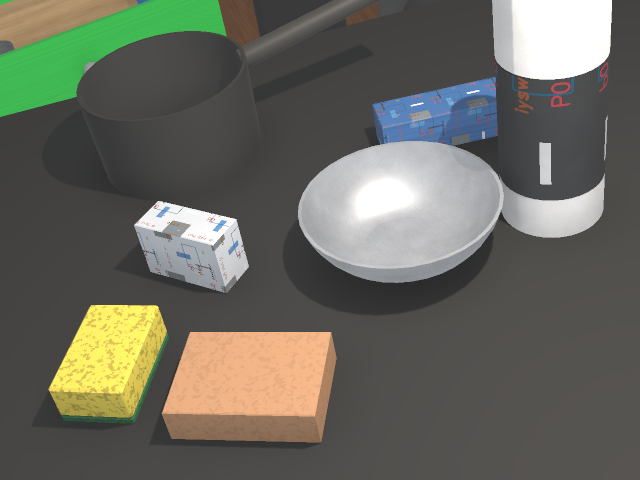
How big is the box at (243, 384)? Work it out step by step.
True span ≈ 11.7 cm
Edge pixels: (172, 383), (330, 387)
Apparent span = sqrt((330 - 172)^2 + (387 - 383)^2) = 158 px
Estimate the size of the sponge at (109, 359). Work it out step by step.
True span ≈ 9.8 cm
Edge pixels: (85, 421), (132, 305)
Apparent span = sqrt((132 - 85)^2 + (421 - 305)^2) = 125 px
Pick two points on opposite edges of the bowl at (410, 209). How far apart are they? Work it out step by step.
True span ≈ 16.8 cm
Edge pixels: (303, 231), (502, 191)
Apparent span = sqrt((502 - 303)^2 + (231 - 191)^2) = 203 px
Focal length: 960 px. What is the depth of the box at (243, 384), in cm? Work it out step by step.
Distance = focal length * true span / apparent span = 960 * 11.7 / 158 = 71.1 cm
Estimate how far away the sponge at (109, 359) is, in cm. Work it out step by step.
Distance = focal length * true span / apparent span = 960 * 9.8 / 125 = 75.3 cm
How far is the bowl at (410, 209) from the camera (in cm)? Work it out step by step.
Distance = focal length * true span / apparent span = 960 * 16.8 / 203 = 79.4 cm
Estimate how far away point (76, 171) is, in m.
1.01
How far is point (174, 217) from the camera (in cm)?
82.9
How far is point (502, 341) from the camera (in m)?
0.74
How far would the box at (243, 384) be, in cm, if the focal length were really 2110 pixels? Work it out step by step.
Distance = focal length * true span / apparent span = 2110 * 11.7 / 158 = 156.2 cm
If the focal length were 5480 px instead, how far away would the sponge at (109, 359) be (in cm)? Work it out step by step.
Distance = focal length * true span / apparent span = 5480 * 9.8 / 125 = 429.6 cm
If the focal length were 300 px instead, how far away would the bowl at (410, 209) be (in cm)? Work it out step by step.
Distance = focal length * true span / apparent span = 300 * 16.8 / 203 = 24.8 cm
